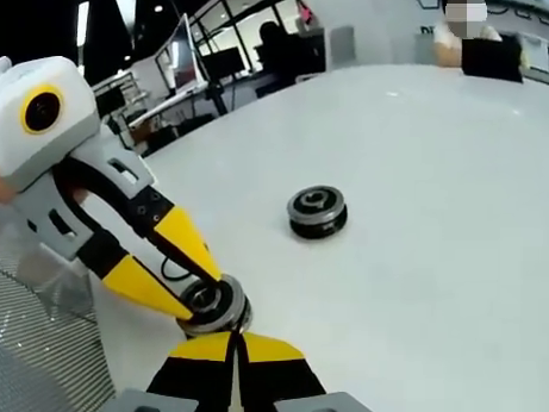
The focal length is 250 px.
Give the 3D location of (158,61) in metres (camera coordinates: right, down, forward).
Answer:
(-2.163, -2.893, 3.993)

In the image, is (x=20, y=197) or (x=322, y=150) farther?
(x=322, y=150)

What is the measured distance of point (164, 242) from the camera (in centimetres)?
12.6

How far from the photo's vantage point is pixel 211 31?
3468mm

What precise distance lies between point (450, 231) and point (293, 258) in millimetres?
112

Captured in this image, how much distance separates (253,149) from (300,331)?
301 millimetres

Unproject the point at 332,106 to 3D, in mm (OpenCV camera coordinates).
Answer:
(121, -197, 469)

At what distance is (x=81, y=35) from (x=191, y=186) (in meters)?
3.38

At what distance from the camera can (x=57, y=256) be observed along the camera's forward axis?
93mm

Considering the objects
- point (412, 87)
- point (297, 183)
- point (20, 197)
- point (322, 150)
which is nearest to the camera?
point (20, 197)

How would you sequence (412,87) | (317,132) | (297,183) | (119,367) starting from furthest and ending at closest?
(412,87) → (317,132) → (297,183) → (119,367)

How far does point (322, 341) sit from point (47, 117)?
16.5 centimetres

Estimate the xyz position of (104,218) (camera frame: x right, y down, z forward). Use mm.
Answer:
(-264, 20, 329)

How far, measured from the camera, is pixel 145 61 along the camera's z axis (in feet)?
12.60

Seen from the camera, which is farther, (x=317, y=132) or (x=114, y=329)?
(x=317, y=132)

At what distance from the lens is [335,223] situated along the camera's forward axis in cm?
16.7

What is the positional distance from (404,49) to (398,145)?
234.9 centimetres

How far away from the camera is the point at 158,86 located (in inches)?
160.92

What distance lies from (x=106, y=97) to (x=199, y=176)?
3.27 meters

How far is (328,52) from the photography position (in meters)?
1.48

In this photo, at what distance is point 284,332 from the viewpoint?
0.12 metres

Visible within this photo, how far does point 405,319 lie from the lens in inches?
4.14

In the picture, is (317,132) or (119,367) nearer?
(119,367)
